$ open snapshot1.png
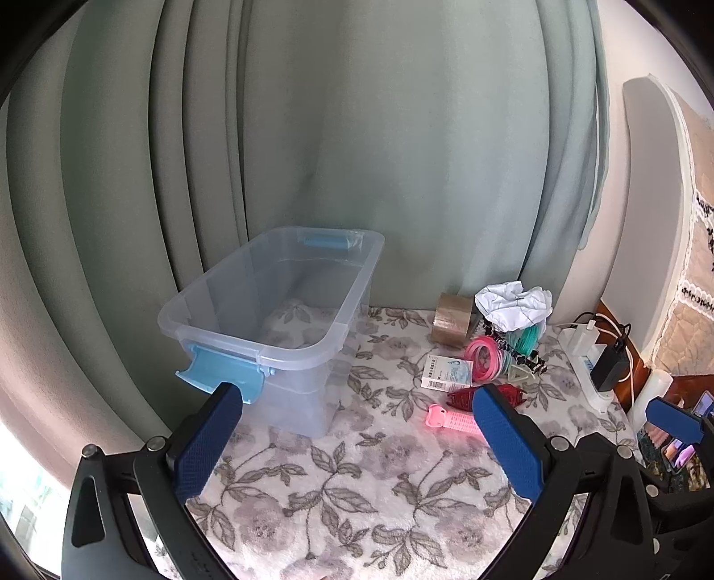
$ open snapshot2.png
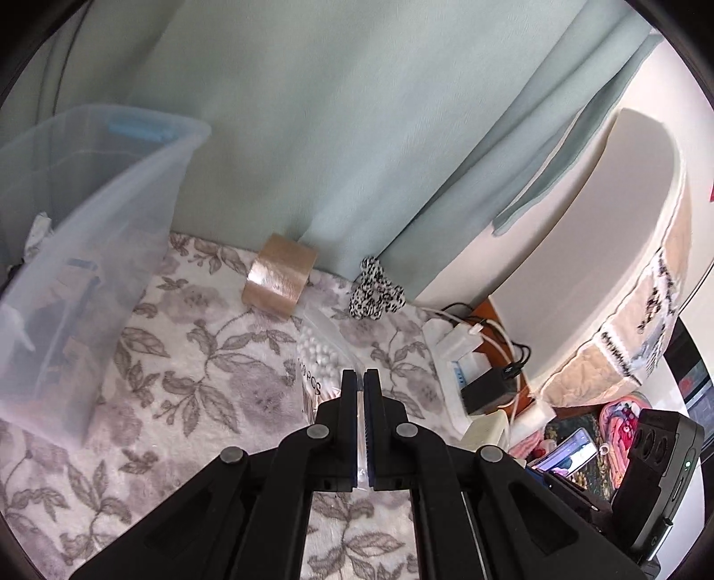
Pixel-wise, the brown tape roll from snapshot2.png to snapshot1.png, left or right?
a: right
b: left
a
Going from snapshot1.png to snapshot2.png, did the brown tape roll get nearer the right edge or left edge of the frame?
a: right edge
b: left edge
b
